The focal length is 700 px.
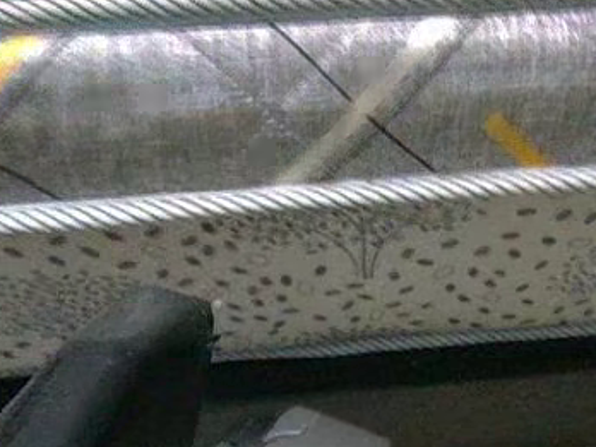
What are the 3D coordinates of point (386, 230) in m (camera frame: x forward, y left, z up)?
(0.279, -0.036, -0.003)

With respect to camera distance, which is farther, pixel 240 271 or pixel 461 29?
pixel 240 271

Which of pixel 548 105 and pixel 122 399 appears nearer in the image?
pixel 122 399

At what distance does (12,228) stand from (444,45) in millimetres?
168

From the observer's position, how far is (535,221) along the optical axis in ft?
0.91

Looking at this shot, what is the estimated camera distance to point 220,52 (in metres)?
0.24

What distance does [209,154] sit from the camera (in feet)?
0.84

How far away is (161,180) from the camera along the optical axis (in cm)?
26.3

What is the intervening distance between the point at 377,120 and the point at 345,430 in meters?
0.11

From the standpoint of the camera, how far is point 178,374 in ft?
0.29

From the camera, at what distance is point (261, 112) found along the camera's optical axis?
0.25 meters

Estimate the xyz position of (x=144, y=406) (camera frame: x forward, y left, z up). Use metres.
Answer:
(0.076, 0.016, -0.020)

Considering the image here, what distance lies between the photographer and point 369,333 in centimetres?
35.8

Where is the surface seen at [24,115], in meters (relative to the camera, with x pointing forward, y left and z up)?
(0.250, 0.090, 0.035)

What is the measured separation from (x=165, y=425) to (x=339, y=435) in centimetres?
16.9

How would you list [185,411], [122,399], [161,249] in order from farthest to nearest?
[161,249], [185,411], [122,399]

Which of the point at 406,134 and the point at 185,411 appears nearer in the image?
the point at 185,411

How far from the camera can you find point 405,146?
255 millimetres

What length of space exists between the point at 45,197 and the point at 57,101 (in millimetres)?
38

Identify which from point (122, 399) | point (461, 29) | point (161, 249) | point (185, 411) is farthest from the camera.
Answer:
point (161, 249)

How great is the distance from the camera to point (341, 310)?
1.095 feet

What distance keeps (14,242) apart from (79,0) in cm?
9.3

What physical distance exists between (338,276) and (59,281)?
0.12m
